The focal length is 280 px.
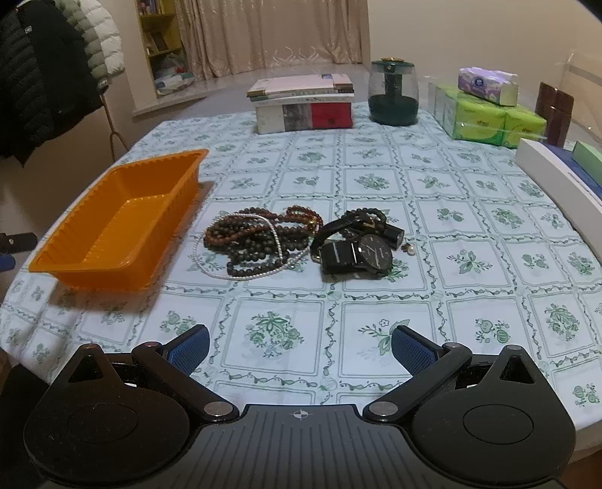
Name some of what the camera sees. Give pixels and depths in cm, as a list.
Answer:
- empty orange plastic tray [124, 222]: 39.6 cm

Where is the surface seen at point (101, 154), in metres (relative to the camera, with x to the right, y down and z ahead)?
(-1.227, -0.647, 1.334)

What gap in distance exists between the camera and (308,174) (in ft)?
1.44

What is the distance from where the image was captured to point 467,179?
38.6cm

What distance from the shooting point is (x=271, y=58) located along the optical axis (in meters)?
1.75

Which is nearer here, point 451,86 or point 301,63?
point 451,86

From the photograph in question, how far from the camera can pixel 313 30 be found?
61.83 inches

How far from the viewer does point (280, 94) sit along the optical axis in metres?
0.54

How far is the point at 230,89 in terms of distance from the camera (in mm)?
1100

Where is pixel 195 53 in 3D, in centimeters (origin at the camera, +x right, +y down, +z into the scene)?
(-85.0, -166.6, 171.0)

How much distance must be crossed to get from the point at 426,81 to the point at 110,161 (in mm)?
1890

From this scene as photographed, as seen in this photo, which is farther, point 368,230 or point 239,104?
point 239,104

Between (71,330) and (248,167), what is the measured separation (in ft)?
1.27

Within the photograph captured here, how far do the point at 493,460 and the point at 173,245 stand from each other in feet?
1.23

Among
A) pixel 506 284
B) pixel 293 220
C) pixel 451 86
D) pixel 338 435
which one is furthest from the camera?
pixel 451 86

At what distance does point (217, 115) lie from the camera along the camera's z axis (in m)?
0.79

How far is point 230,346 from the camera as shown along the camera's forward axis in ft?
0.78

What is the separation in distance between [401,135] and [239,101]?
25.49 inches
